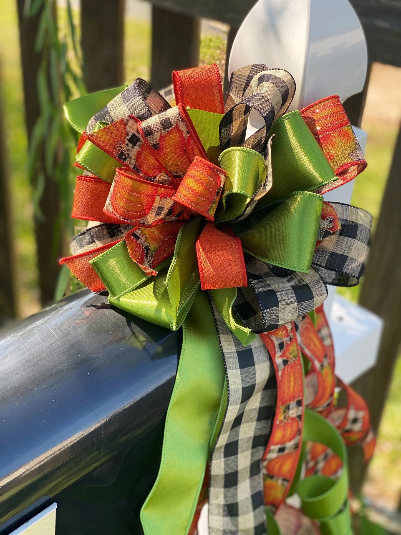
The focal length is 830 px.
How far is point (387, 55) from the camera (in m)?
1.136
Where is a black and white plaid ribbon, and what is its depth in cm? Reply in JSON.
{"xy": [276, 294], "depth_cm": 73.3}
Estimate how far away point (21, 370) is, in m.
0.692
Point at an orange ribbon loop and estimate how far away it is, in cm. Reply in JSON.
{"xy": [335, 138], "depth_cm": 75.4}
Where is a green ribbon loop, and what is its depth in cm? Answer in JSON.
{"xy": [323, 487], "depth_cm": 92.0}
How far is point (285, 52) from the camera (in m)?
0.786
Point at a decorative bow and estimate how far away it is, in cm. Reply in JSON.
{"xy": [228, 199], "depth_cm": 73.3}
